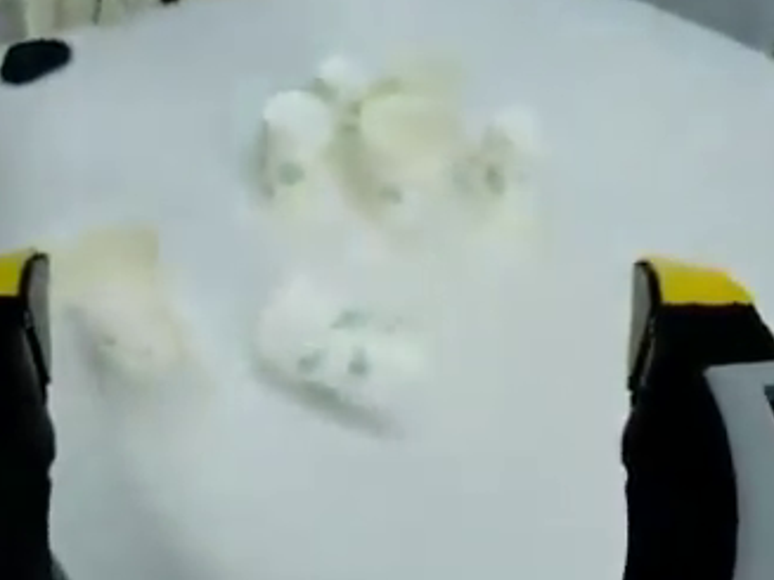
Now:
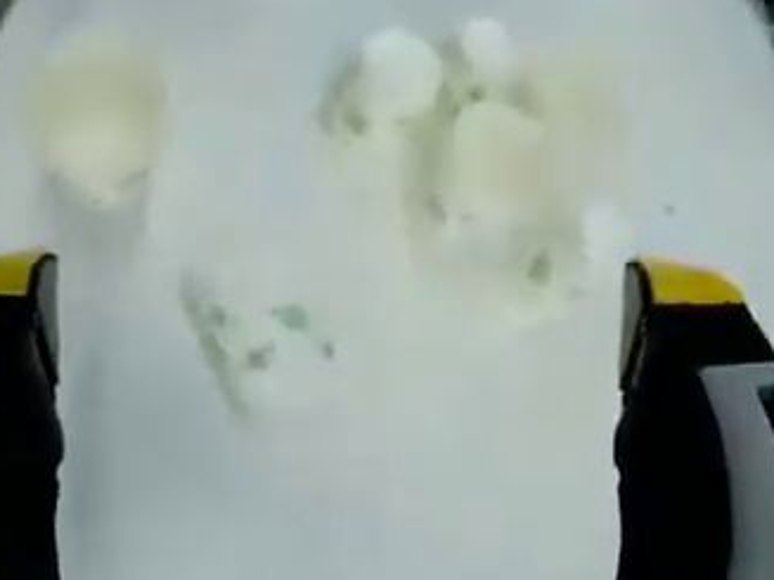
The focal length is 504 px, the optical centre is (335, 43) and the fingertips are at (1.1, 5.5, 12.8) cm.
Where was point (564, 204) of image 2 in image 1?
[472, 131]
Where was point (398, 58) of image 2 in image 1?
[292, 110]
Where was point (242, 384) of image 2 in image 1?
[361, 395]
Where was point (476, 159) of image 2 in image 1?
[392, 139]
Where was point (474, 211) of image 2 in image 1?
[414, 175]
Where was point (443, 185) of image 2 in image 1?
[384, 173]
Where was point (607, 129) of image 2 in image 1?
[463, 73]
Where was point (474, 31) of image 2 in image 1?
[328, 69]
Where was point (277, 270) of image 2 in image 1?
[314, 298]
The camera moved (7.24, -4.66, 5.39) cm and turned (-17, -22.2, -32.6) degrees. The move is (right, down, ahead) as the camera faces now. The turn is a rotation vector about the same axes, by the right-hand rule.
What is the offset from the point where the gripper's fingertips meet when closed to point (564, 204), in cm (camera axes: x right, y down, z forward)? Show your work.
Match in image 1: (472, 131)
Lens distortion: too large to triangulate
Depth ≈ 26.8 cm
Right of the camera ≈ 13.7 cm
Down from the camera ≈ 9.7 cm
From the fingertips = (right, down, depth) - fingertips = (13.7, 9.7, 26.8) - (1.1, 5.5, 12.8) = (12.6, 4.2, 14.0) cm
Between the fingers? no
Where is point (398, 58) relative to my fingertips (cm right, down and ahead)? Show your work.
Match in image 1: (292, 110)
Lens distortion: small
Without the rotation = (292, 110) rotated by (17, 22.2, 32.6) degrees = (495, -13)
Parallax in x = 495 - 398 = 97 px
Pixels from centre = 495 - 335 = 160 px
Depth = (focal length · move right - pixels from centre · move ahead) / parallax = (504 · 7.24 - 160 · 5.39) / 97 = (3648.96 - 862.4) / 97 = 2786.56 / 97 = 28.7 cm
Right of the camera = (x - centre x) · depth / focal length = (398 - 335) · 28.7 / 504 = 3.6 cm
Down from the camera = (y - centre y) · depth / focal length = (58 - 43) · 28.7 / 504 = 0.9 cm
From the fingertips = (right, down, depth) - fingertips = (3.6, 0.9, 28.7) - (1.1, 5.5, 12.8) = (2.5, -4.6, 15.9) cm
Between the fingers? no
